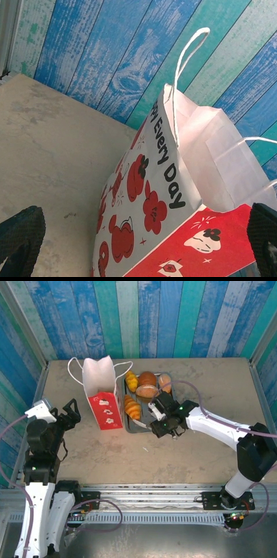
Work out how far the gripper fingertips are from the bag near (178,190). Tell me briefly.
About 4.0 in from the bag near (178,190).
